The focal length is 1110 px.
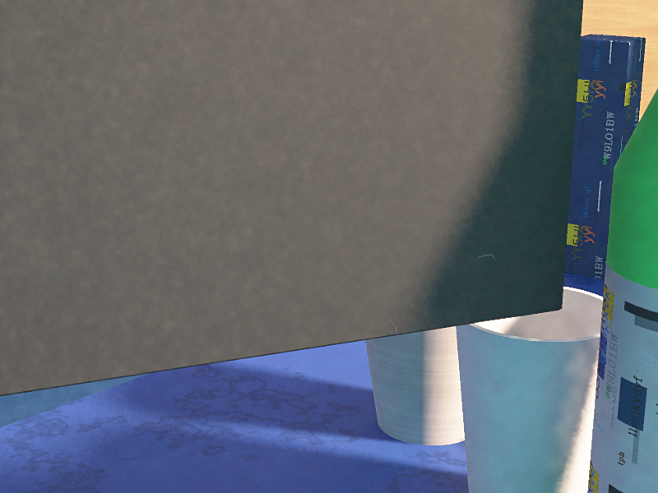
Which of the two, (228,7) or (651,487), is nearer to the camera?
(228,7)

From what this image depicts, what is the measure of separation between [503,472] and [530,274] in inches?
4.61

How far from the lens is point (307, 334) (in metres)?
0.40

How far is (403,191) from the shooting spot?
40.0cm

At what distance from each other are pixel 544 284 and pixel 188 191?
151mm

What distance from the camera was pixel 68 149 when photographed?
0.35 m

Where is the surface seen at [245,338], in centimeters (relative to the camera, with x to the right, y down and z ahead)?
(-2.9, 3.3, 39.1)

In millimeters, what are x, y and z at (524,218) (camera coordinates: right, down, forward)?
(74, -11, 423)

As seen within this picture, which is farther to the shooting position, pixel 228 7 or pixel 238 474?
pixel 238 474

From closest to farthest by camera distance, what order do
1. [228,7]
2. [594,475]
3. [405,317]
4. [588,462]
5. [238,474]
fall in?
[228,7], [405,317], [594,475], [588,462], [238,474]

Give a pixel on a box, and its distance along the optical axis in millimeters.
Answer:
(600, 142), 849 millimeters

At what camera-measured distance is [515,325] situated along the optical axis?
0.55 metres

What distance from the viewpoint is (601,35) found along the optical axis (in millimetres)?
858

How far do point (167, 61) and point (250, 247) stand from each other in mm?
70

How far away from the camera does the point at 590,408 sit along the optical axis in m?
0.49

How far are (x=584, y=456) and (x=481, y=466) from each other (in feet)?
0.15

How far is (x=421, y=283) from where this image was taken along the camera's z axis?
1.357ft

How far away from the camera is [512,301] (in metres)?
0.43
